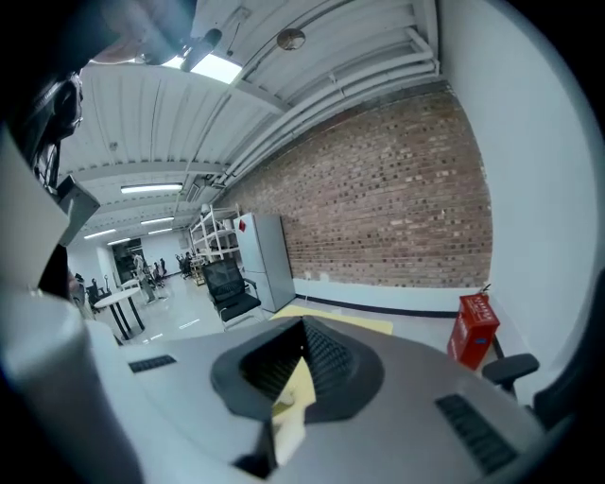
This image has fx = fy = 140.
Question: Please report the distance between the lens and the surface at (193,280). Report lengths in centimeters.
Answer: I'd estimate 421.0 cm.

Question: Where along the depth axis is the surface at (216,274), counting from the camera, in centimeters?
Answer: Somewhere near 160.1 cm.

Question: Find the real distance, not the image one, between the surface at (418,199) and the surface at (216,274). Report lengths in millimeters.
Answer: I get 2384 mm.

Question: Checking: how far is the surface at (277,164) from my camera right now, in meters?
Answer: Looks like 2.019 m.

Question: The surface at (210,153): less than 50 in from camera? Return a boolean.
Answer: false

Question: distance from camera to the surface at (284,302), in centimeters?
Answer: Depth: 206.2 cm.

